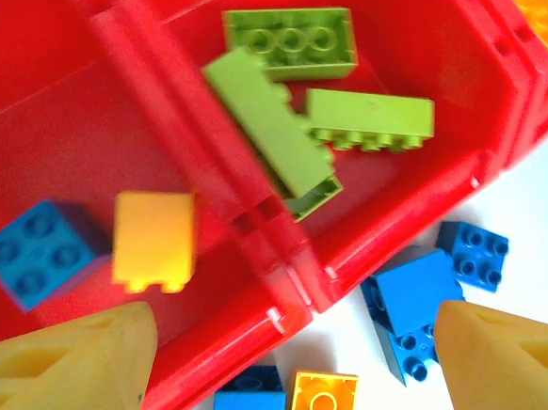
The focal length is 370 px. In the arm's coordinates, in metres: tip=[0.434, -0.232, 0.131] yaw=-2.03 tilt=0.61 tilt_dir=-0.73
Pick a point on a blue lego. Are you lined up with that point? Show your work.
Blue lego: pixel (477, 250)
Going straight down, the gripper lands at: (274, 296)
Error right in the picture ≈ 0.116 m
Error up in the picture ≈ 0.011 m
Picture right, in the arm's axes = (cos(yaw), sin(yaw)) = (cos(-2.03), sin(-2.03)) = (-0.443, -0.896)
Picture up, in the arm's axes = (-sin(yaw), cos(yaw)) = (0.896, -0.443)
Move = error right * picture right + error up * picture up = 0.116 * (-0.443, -0.896) + 0.011 * (0.896, -0.443) = (-0.042, -0.109) m
New position = tip + move = (0.434, -0.232) + (-0.042, -0.109) = (0.392, -0.341) m
Distance to move = sqrt((-0.042)^2 + (-0.109)^2) = 0.117 m
Lined up (within 0.02 m)? 0.117 >= 0.02, so no
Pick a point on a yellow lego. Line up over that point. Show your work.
Yellow lego: pixel (153, 252)
Going straight down, the gripper lands at: (274, 296)
Error right in the picture ≈ -0.049 m
Error up in the picture ≈ 0.015 m
Picture right, in the arm's axes = (cos(yaw), sin(yaw)) = (cos(-2.03), sin(-2.03)) = (-0.443, -0.896)
Picture up, in the arm's axes = (-sin(yaw), cos(yaw)) = (0.896, -0.443)
Move = error right * picture right + error up * picture up = -0.049 * (-0.443, -0.896) + 0.015 * (0.896, -0.443) = (0.035, 0.037) m
New position = tip + move = (0.434, -0.232) + (0.035, 0.037) = (0.469, -0.195) m
Distance to move = sqrt(0.035^2 + 0.037^2) = 0.051 m
Already lined up (within 0.02 m)? 0.051 >= 0.02, so no
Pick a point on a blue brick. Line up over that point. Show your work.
Blue brick: pixel (406, 291)
Going straight down, the gripper lands at: (274, 296)
Error right in the picture ≈ 0.069 m
Error up in the picture ≈ -0.007 m
Picture right, in the arm's axes = (cos(yaw), sin(yaw)) = (cos(-2.03), sin(-2.03)) = (-0.443, -0.896)
Picture up, in the arm's axes = (-sin(yaw), cos(yaw)) = (0.896, -0.443)
Move = error right * picture right + error up * picture up = 0.069 * (-0.443, -0.896) + (-0.007) * (0.896, -0.443) = (-0.037, -0.059) m
New position = tip + move = (0.434, -0.232) + (-0.037, -0.059) = (0.397, -0.291) m
Distance to move = sqrt((-0.037)^2 + (-0.059)^2) = 0.070 m
Already lined up (within 0.02 m)? 0.070 >= 0.02, so no
